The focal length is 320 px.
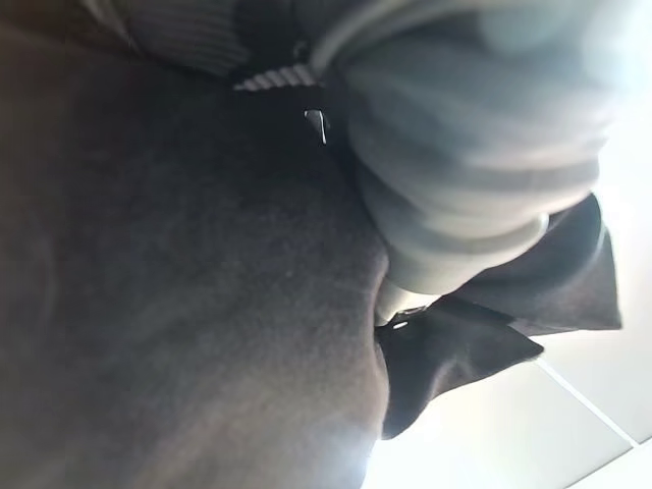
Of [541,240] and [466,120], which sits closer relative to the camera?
[466,120]

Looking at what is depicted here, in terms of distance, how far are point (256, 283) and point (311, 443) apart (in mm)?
40

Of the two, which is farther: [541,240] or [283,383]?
[541,240]

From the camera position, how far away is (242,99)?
0.245ft

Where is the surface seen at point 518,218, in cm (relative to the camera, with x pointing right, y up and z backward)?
(4.2, 1.0, -7.3)

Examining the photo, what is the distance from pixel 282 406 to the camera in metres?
0.069

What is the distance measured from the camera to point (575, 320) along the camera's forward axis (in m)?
0.113

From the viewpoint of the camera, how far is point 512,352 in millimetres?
125

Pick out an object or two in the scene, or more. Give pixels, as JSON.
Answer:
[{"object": "dark fabric", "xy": [183, 307]}]

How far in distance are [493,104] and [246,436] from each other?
0.079 meters

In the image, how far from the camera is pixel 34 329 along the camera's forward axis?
0.050 meters

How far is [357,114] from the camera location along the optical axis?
0.068 metres

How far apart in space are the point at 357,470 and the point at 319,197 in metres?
0.071

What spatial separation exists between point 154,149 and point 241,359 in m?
0.046

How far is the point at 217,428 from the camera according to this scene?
62mm

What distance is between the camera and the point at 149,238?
6.1 cm

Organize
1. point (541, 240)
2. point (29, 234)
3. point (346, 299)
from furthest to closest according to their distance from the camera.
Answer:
point (541, 240) → point (346, 299) → point (29, 234)

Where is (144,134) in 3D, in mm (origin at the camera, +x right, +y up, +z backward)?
(-38, 26, -65)
